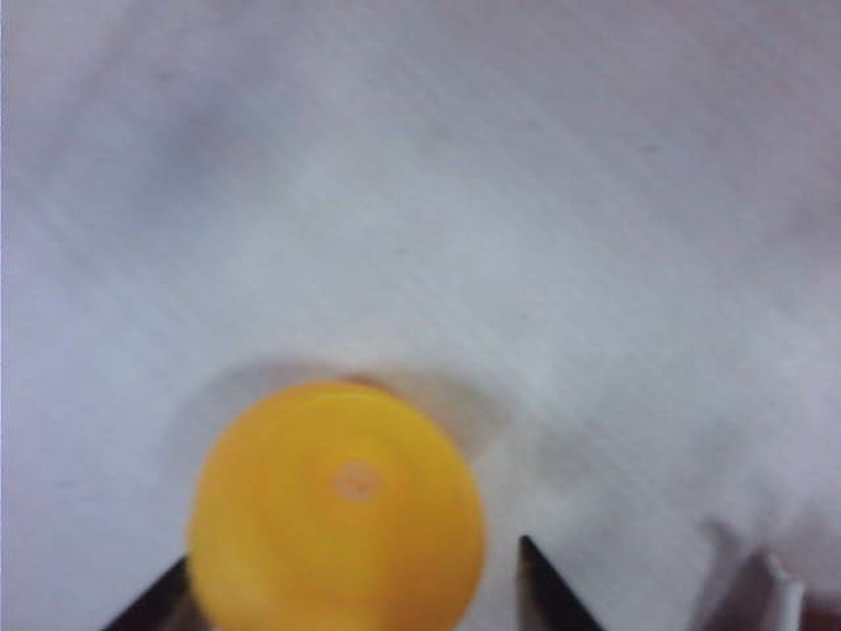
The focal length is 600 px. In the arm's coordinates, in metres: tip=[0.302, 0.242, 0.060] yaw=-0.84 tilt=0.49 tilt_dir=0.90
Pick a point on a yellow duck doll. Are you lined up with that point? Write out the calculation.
Yellow duck doll: at (338, 505)
Spot straight below the gripper: (372, 546)
Offset right in the picture ≈ -0.004 m
Offset up in the picture ≈ 0.009 m
Picture right, in the arm's axes = (cos(yaw), sin(yaw)) = (cos(-0.84), sin(-0.84)) = (0.667, -0.745)
Picture up, in the arm's axes = (-sin(yaw), cos(yaw)) = (0.745, 0.667)
Move = offset right * picture right + offset up * picture up = -0.004 * (0.667, -0.745) + 0.009 * (0.745, 0.667) = (0.004, 0.009) m
Target = tip + move = (0.302, 0.242) + (0.004, 0.009) = (0.306, 0.251) m
Distance to move = sqrt(0.004^2 + 0.009^2) = 0.010 m
Lined up (within 0.02 m)? 0.010 < 0.02, so yes
